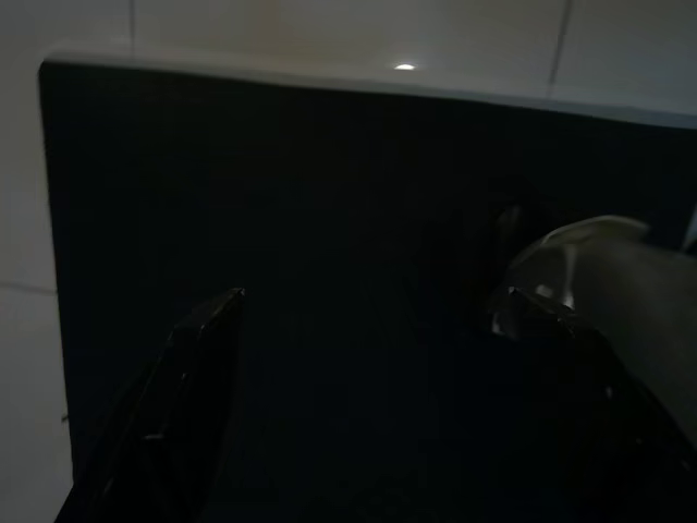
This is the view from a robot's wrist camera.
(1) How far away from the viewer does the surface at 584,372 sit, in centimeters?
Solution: Somewhere near 8.0 centimetres.
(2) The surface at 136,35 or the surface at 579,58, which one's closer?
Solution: The surface at 579,58 is closer.
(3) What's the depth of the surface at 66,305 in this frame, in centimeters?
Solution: About 74.4 centimetres.
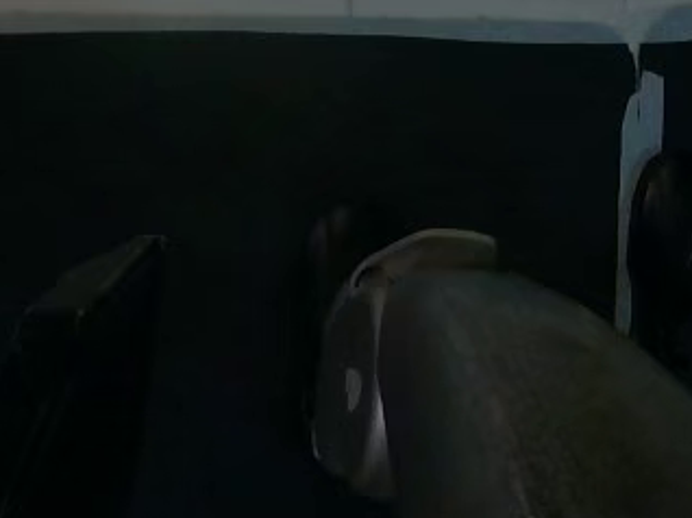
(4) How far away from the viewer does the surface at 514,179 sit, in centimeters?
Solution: Somewhere near 66.8 centimetres.
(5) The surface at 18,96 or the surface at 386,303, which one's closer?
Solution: The surface at 386,303 is closer.
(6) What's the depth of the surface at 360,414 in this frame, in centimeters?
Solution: About 30.2 centimetres.
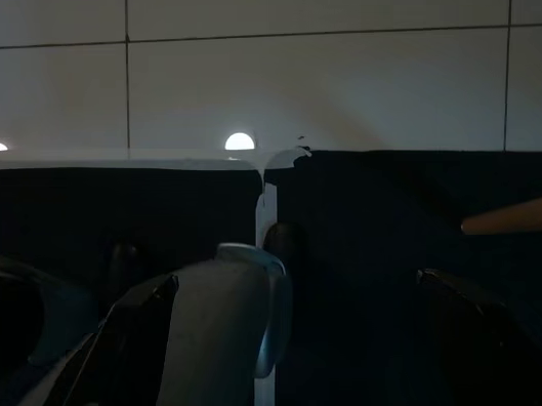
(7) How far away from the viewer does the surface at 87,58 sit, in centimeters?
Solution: Somewhere near 67.8 centimetres.
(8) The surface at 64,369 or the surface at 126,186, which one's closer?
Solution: The surface at 64,369 is closer.
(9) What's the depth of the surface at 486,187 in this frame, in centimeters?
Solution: About 62.1 centimetres.
